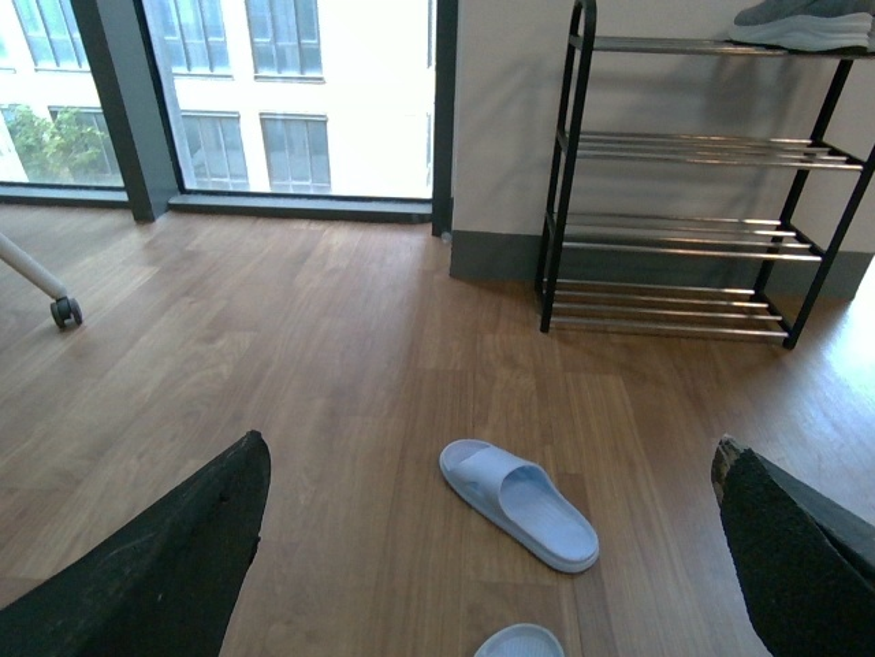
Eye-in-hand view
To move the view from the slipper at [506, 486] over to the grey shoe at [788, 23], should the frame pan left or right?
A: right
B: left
A
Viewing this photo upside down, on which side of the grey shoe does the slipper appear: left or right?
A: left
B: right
B
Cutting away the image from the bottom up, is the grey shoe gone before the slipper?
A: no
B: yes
A
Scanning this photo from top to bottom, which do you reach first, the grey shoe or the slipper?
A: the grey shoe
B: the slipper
A
